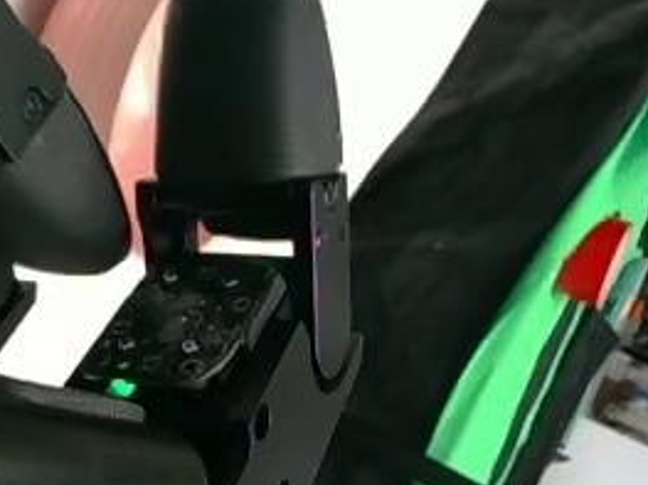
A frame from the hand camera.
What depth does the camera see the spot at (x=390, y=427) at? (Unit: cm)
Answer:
Approximately 86.9 centimeters.
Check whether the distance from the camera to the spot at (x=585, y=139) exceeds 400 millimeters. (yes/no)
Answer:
Yes.
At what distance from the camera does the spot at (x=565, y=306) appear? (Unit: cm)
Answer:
Approximately 96.5 centimeters.
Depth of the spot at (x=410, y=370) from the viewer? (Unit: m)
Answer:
Approximately 0.877 meters.
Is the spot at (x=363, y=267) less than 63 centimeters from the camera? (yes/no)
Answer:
No.
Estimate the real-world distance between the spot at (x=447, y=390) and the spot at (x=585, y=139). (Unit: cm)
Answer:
Approximately 26.4 centimeters.
